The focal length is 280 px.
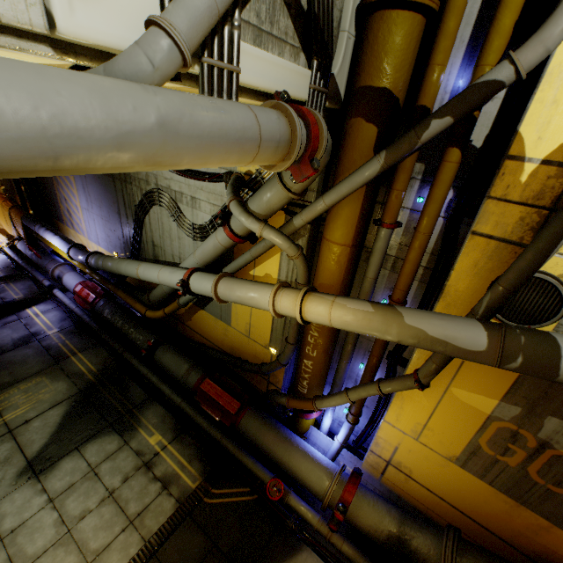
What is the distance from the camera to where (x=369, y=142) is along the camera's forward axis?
3.94 metres

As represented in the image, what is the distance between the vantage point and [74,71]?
1431 mm

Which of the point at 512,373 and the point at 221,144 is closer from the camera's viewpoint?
the point at 221,144

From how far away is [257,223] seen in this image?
15.7 feet

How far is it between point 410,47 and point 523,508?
7.19 meters

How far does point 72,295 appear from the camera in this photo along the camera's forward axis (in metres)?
11.3

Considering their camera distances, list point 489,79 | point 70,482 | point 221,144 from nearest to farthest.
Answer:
point 221,144
point 489,79
point 70,482

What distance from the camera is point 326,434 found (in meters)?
7.12

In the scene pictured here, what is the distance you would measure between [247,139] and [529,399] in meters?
5.12

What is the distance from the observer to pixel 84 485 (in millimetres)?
5840

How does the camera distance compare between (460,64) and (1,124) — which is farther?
(460,64)

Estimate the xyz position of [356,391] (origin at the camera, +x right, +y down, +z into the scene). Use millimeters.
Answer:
(1441, 2099, 5395)

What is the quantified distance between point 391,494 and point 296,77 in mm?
7956

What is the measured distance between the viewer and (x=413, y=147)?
3533 millimetres

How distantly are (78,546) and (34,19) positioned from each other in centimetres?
746

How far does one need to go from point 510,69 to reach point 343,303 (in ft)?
10.1

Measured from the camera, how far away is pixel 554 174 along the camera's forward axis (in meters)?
3.15

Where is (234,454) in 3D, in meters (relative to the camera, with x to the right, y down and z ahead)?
(-1.08, 3.98, 6.49)

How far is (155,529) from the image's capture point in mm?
5367

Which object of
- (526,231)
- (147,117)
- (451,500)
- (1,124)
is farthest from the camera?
(451,500)

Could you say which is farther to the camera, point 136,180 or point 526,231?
point 136,180

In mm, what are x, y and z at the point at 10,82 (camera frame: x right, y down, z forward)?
(-1119, -824, 1164)

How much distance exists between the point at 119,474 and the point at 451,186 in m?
8.41
